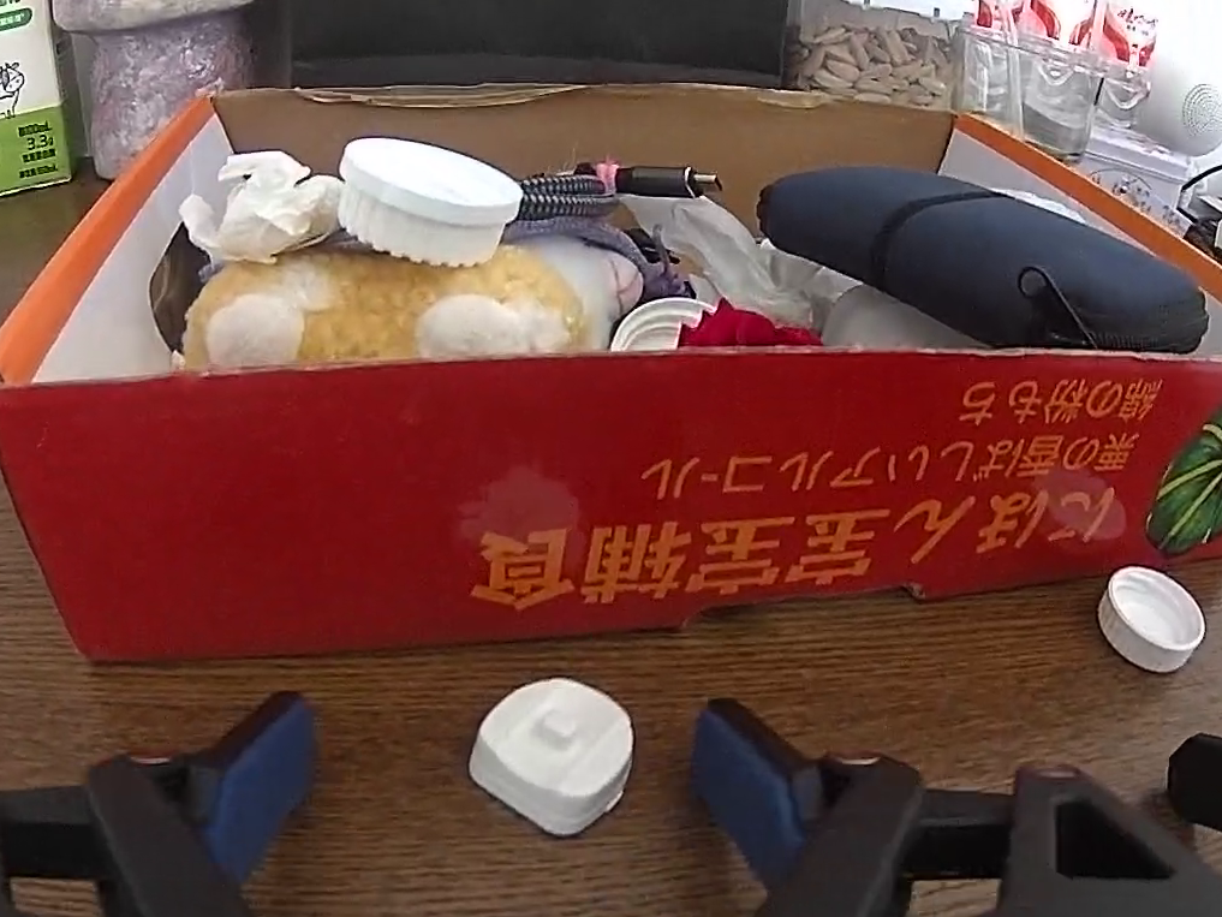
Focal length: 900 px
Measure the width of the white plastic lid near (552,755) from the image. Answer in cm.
3
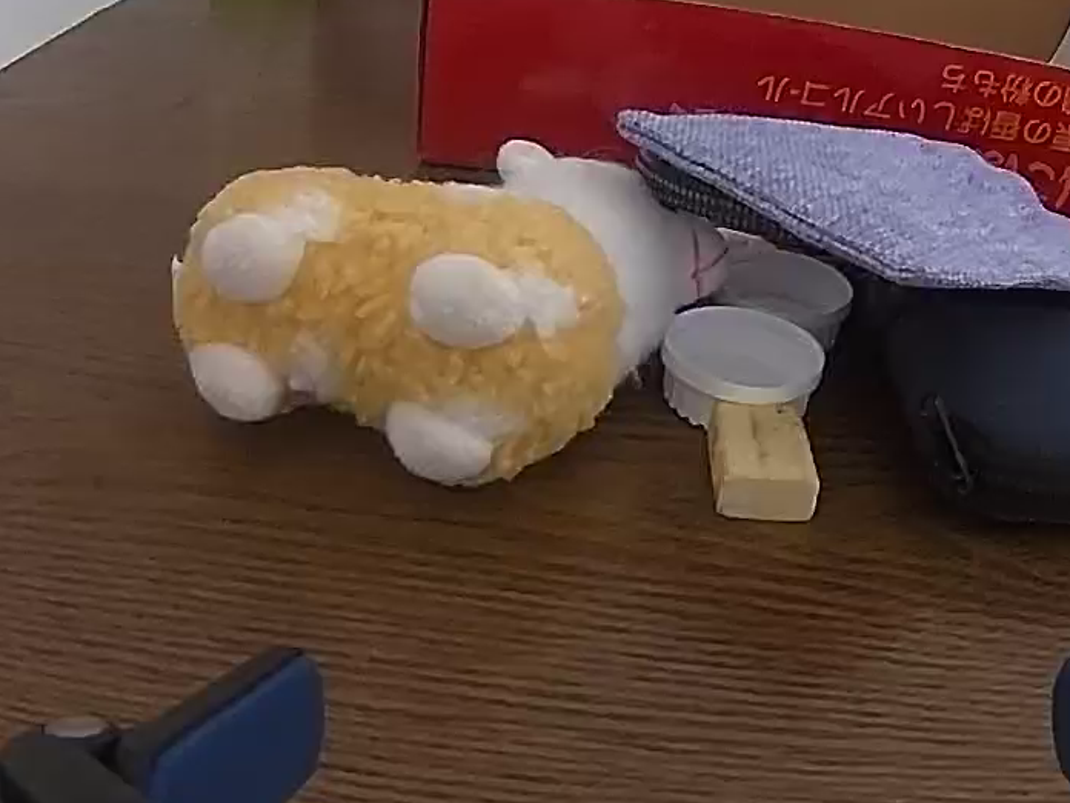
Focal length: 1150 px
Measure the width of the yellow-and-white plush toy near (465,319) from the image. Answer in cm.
6
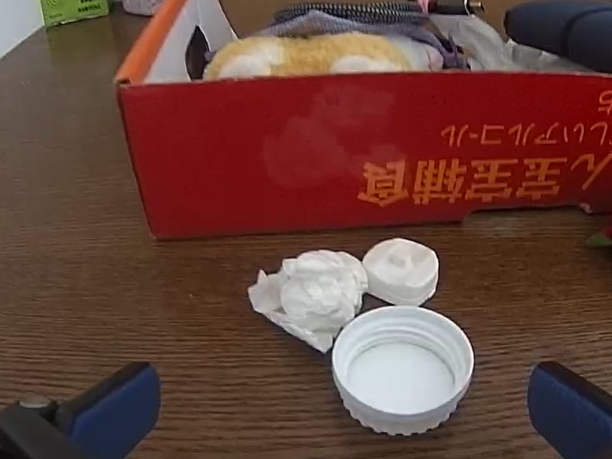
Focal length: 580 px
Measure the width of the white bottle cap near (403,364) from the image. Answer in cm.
4
